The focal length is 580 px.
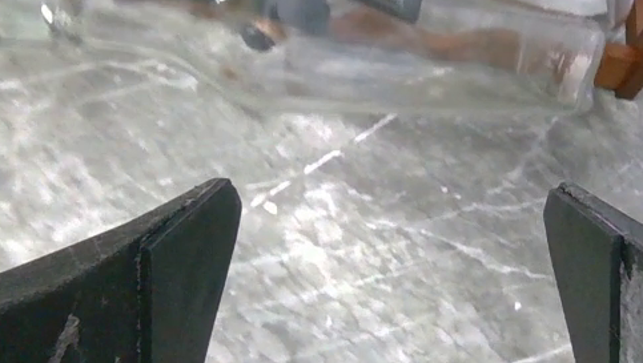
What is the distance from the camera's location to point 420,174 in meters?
0.415

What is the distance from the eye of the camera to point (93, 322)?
9.2cm

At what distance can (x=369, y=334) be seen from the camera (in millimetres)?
372

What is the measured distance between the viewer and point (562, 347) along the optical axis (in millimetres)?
362

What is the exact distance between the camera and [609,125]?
0.426 metres

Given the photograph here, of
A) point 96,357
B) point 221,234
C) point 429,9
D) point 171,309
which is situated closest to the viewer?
point 96,357

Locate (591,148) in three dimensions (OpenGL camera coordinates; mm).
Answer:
(208, 24, -418)

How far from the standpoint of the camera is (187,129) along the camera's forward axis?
0.436 m

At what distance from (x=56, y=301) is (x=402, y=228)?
1.078ft

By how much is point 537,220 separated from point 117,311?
0.351 meters

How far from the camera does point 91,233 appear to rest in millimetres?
406

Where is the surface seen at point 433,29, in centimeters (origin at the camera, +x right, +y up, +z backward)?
(4.3, 5.8, -21.4)

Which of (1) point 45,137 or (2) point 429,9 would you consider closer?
(2) point 429,9

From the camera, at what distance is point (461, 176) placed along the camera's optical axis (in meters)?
0.413

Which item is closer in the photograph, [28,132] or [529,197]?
[529,197]

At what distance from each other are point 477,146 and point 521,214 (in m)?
0.060

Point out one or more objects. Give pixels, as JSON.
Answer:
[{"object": "wine bottle", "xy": [372, 60]}]

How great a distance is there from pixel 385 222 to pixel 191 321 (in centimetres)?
28.3
